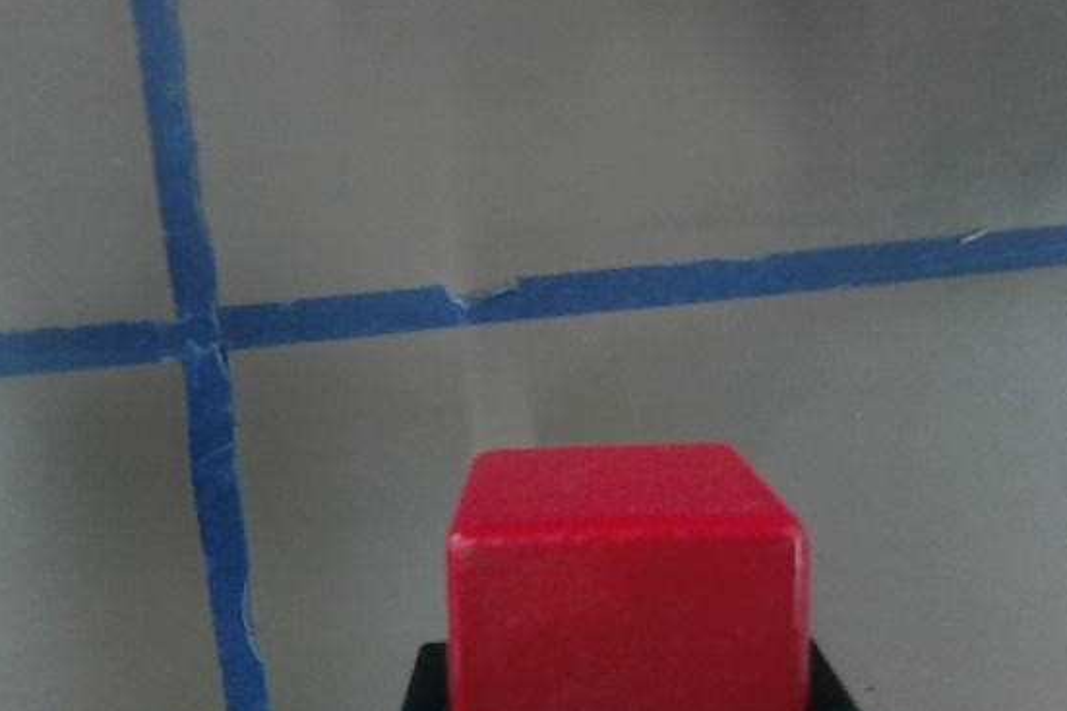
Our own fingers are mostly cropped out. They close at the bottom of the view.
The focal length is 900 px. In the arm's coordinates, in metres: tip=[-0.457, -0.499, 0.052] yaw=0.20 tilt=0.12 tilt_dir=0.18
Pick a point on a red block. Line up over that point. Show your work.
Red block: pixel (628, 634)
Going straight down, the gripper lands at: (613, 688)
Offset right in the picture ≈ -0.004 m
Offset up in the picture ≈ 0.023 m
Picture right, in the arm's axes = (cos(yaw), sin(yaw)) = (cos(0.20), sin(0.20)) = (0.980, 0.199)
Picture up, in the arm's axes = (-sin(yaw), cos(yaw)) = (-0.199, 0.980)
Move = offset right * picture right + offset up * picture up = -0.004 * (0.980, 0.199) + 0.023 * (-0.199, 0.980) = (-0.008, 0.022) m
New position = tip + move = (-0.457, -0.499) + (-0.008, 0.022) = (-0.465, -0.477) m
Distance to move = sqrt((-0.008)^2 + 0.022^2) = 0.023 m
Lined up before moving (within 0.02 m)? 0.023 >= 0.02, so no
